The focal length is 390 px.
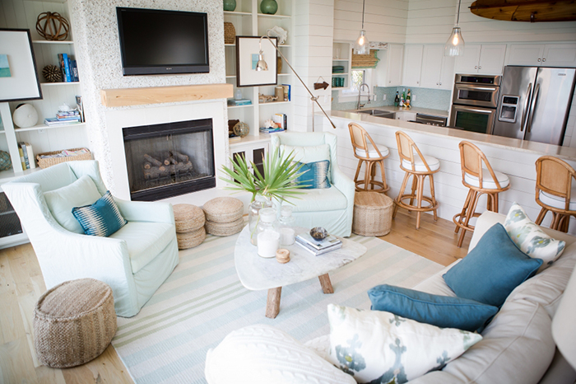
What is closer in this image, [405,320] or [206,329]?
[405,320]

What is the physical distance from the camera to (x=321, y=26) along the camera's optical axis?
16.8 feet

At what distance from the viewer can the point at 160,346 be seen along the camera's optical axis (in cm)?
232

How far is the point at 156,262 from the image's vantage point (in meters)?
2.82

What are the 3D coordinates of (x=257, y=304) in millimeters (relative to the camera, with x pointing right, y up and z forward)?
(-212, -793, 2729)

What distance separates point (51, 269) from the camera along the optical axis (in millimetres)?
2572

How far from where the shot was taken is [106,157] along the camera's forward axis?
12.4 ft

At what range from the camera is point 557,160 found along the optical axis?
279cm

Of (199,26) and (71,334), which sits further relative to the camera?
(199,26)

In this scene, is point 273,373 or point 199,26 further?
point 199,26

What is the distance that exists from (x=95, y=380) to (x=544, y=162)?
3330 mm

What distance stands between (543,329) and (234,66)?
4530 millimetres

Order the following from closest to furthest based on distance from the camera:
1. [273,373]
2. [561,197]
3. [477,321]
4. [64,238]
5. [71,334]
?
[273,373] → [477,321] → [71,334] → [64,238] → [561,197]

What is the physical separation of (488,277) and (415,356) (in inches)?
33.5

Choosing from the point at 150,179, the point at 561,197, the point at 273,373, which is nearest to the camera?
the point at 273,373

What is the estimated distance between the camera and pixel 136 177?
13.5ft

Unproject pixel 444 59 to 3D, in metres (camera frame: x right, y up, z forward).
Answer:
(2.49, 2.09, 6.13)

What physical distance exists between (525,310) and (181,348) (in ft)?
5.96

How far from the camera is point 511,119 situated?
5.27m

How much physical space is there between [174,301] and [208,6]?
3.11 m

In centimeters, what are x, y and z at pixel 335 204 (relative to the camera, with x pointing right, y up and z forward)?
(43, -12, 353)

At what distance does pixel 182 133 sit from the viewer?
14.0 ft

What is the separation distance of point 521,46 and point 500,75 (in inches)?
16.3
